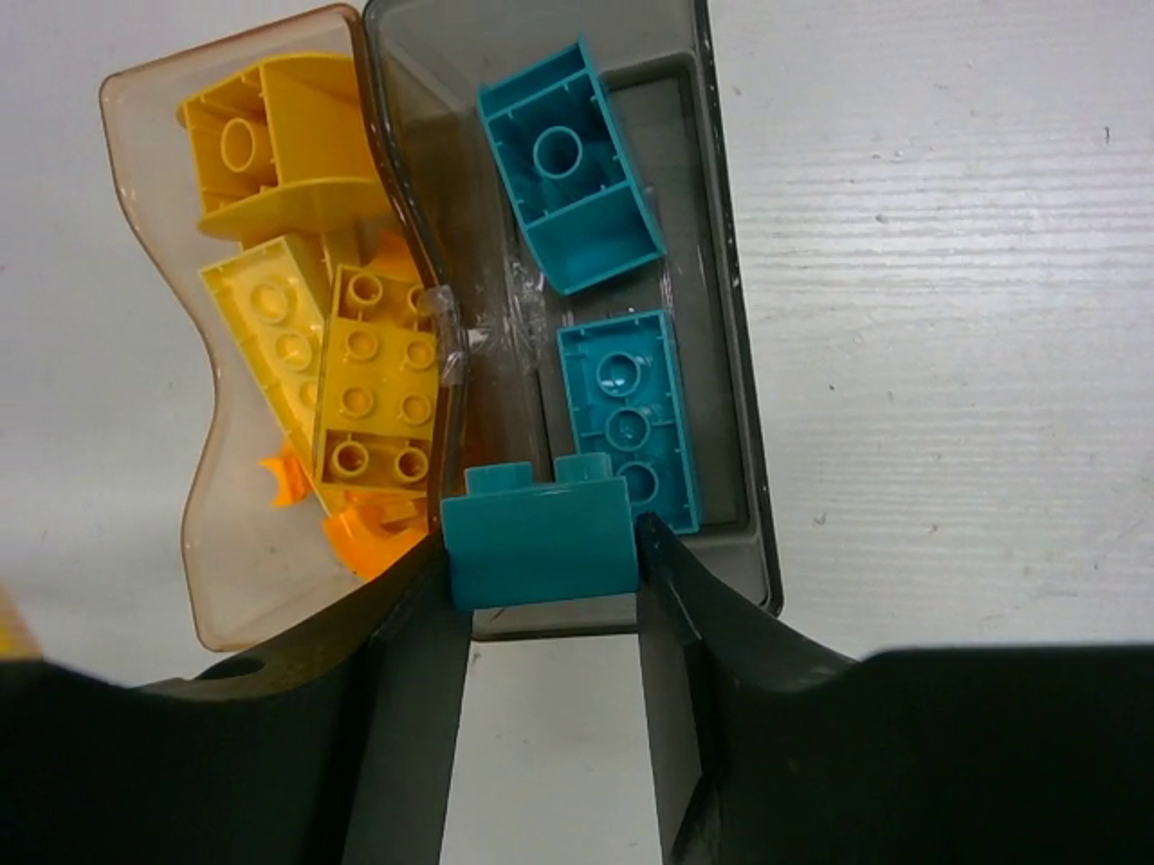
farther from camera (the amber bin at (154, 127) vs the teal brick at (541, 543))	The amber bin
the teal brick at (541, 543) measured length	3 centimeters
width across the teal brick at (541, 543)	2 centimeters
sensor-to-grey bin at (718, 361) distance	22 centimeters
